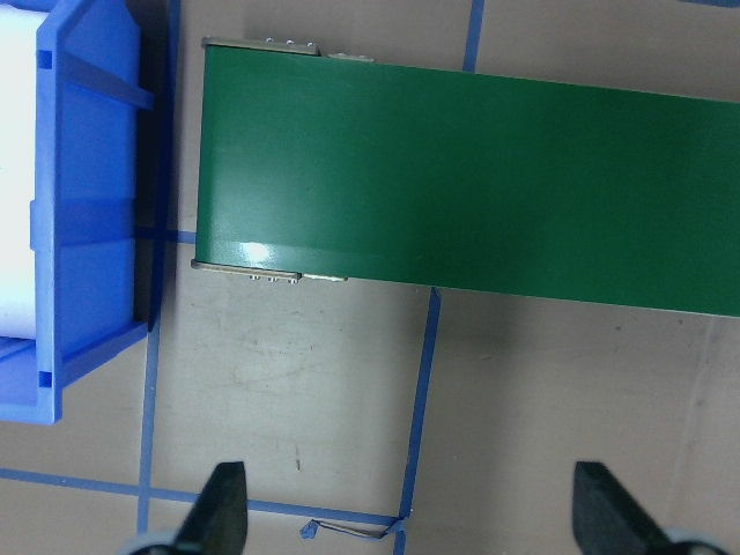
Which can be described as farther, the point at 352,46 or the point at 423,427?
the point at 423,427

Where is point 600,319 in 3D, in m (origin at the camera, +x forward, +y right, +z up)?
(0.463, 0.196, -0.034)

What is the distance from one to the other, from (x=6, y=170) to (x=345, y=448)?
356 millimetres

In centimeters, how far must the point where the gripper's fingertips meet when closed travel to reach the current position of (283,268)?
25.0

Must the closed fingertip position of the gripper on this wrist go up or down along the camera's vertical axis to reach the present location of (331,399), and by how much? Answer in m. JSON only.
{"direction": "down", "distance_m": 0.049}

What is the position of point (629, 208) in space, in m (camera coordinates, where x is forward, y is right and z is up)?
(0.382, 0.183, 0.051)

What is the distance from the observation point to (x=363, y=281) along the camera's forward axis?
46.0cm

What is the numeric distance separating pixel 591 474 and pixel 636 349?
1.228ft

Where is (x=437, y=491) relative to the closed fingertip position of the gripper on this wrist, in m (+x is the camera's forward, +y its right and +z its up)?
(0.328, 0.046, -0.136)

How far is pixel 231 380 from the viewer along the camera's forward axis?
474 mm

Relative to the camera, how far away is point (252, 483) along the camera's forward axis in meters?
0.489

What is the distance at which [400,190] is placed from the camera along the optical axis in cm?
38.1

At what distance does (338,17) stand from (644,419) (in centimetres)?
43.1

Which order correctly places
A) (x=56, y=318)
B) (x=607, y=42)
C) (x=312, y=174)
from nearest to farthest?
(x=56, y=318) → (x=312, y=174) → (x=607, y=42)

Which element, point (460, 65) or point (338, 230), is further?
point (460, 65)

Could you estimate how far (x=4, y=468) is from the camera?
19.27 inches

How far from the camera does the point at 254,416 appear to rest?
1.572ft

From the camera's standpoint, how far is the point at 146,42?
432 millimetres

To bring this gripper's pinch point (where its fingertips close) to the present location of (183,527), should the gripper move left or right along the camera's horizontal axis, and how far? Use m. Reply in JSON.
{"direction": "left", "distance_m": 0.052}

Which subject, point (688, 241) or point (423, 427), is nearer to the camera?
point (688, 241)

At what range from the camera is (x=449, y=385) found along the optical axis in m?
0.473

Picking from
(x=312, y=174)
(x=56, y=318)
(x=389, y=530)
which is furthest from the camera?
(x=389, y=530)

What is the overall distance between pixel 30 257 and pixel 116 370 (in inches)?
4.70

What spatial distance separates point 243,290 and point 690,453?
0.424 metres

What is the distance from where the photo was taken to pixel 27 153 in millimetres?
408

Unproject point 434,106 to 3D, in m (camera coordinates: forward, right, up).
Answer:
(0.372, 0.042, 0.120)

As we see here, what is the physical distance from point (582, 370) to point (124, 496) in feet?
1.409
